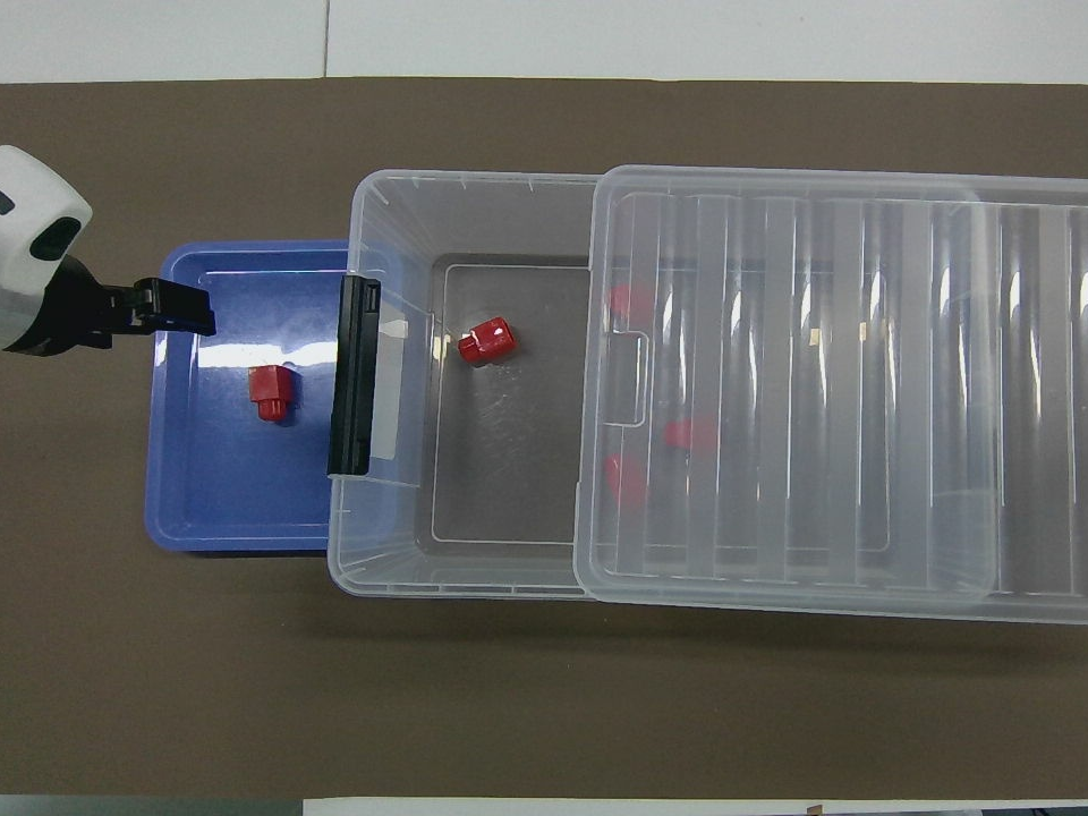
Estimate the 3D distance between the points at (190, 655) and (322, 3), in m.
0.753
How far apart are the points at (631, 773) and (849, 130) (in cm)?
74.7
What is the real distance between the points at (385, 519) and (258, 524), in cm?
14.7
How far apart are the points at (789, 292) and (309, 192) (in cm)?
56.5
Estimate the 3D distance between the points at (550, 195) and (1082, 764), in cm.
83.9
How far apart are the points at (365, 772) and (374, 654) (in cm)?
12.0
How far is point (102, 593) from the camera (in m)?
0.837
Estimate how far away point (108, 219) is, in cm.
88.4
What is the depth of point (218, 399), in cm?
85.1
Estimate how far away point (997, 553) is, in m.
0.662
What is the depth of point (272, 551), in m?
0.826
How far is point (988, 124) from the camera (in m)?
0.890
